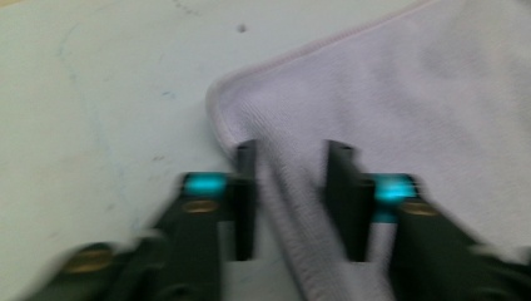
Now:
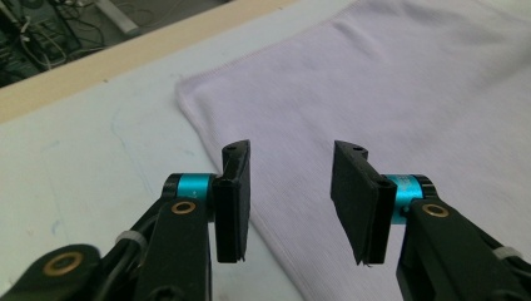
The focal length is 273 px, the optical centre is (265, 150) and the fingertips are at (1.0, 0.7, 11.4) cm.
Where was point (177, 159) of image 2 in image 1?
[149, 102]
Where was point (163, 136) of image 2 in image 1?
[133, 67]
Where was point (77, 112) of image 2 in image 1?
[12, 27]
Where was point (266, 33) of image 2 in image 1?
out of view
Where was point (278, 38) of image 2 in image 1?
out of view
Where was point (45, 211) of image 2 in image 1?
out of view
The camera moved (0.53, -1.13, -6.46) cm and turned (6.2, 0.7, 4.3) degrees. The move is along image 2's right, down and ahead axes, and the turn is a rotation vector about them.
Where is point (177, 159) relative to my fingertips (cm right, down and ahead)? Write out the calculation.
Match in image 1: (149, 102)
Lens distortion: small
Corrected for the turn = (149, 102) rotated by (-6.2, -0.7, -4.3) degrees = (144, 141)
Disparity in x = 144 - 177 = -33 px
Pixels from centre = 144 - 265 = -121 px
Depth = (focal length · move right - pixels from centre · move ahead) / disparity = (273 · 0.53 - (-121) · (-6.46)) / (-33) = (144.69 - 781.66) / (-33) = -636.97 / (-33) = 19.3 cm
Right of the camera = (x - centre x) · depth / focal length = (177 - 265) · 19.3 / 273 = -6.2 cm
Down from the camera = (y - centre y) · depth / focal length = (159 - 150) · 19.3 / 273 = 0.6 cm
Offset = (right, down, depth) - fingertips = (-6.2, 0.6, 19.3) - (1.0, 0.7, 11.4) = (-7.2, -0.1, 7.9) cm
Is that point where the fingertips would close? no
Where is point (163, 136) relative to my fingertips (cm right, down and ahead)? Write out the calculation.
Match in image 1: (133, 67)
Lens distortion: small
Corrected for the turn = (133, 67) rotated by (-6.2, -0.7, -4.3) degrees = (127, 108)
Disparity in x = 127 - 163 = -36 px
Pixels from centre = 127 - 265 = -138 px
Depth = (focal length · move right - pixels from centre · move ahead) / disparity = (273 · 0.53 - (-138) · (-6.46)) / (-36) = (144.69 - 891.48) / (-36) = -746.79 / (-36) = 20.7 cm
Right of the camera = (x - centre x) · depth / focal length = (163 - 265) · 20.7 / 273 = -7.7 cm
Down from the camera = (y - centre y) · depth / focal length = (136 - 150) · 20.7 / 273 = -1.1 cm
Offset = (right, down, depth) - fingertips = (-7.7, -1.1, 20.7) - (1.0, 0.7, 11.4) = (-8.7, -1.8, 9.3) cm
Is that point where the fingertips would close? no
